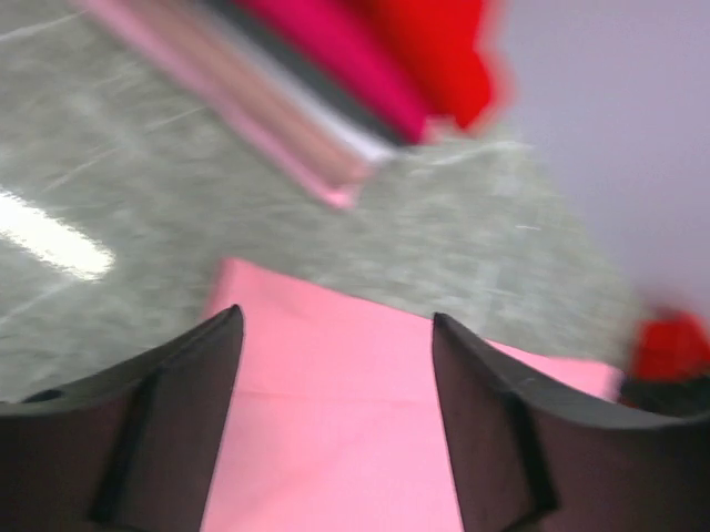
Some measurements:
**Question:** how far do I still have to push forward to be even with the pink cloth at (322,27)
**Answer:** Around 0.171 meters.

**Question:** Find the left/right offset of the pink cloth at (322,27) relative to the tips of the gripper.
**Answer:** 0.013 meters left.

